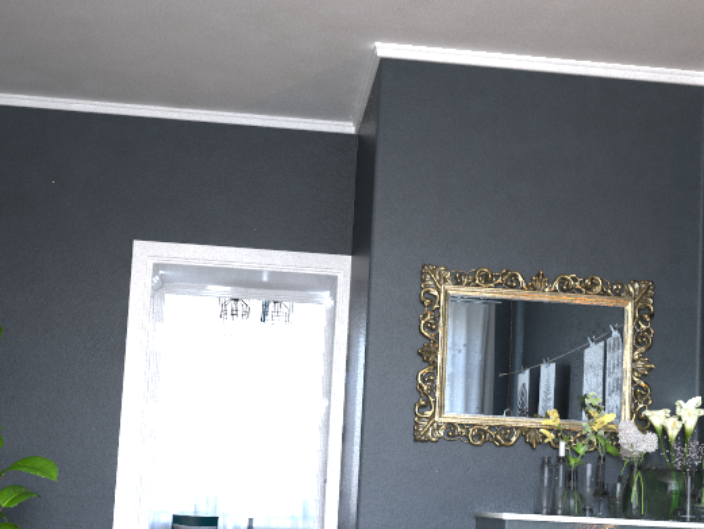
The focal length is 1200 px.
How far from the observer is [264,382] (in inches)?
425

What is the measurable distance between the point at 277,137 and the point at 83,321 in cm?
141

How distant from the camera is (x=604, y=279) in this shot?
5.32 meters

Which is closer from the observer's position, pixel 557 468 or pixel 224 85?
pixel 557 468

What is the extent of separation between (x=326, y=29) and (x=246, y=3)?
39cm

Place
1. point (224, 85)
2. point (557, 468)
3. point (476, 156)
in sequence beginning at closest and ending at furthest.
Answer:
point (557, 468)
point (476, 156)
point (224, 85)

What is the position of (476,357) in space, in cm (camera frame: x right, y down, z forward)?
(54, 41, 519)

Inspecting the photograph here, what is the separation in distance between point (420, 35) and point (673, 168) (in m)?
1.29

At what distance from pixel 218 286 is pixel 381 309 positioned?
2.22m

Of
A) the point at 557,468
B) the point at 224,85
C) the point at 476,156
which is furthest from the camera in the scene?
the point at 224,85

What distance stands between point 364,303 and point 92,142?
6.30ft

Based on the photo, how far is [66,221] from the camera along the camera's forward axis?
632 cm

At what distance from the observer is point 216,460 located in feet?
34.7

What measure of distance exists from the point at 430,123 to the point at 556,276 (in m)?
0.88

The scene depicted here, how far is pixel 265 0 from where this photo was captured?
504cm

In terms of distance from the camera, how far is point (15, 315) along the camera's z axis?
6199 millimetres

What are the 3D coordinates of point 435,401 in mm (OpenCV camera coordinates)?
(361, 588, 5130)

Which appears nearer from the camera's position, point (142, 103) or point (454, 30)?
point (454, 30)

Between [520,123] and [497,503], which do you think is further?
[520,123]

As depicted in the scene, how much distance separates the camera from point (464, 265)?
17.3 feet

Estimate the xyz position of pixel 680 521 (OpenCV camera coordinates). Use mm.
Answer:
(1333, 1038, 4756)

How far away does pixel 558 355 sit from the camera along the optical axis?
17.1 feet

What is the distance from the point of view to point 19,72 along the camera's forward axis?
19.9 feet
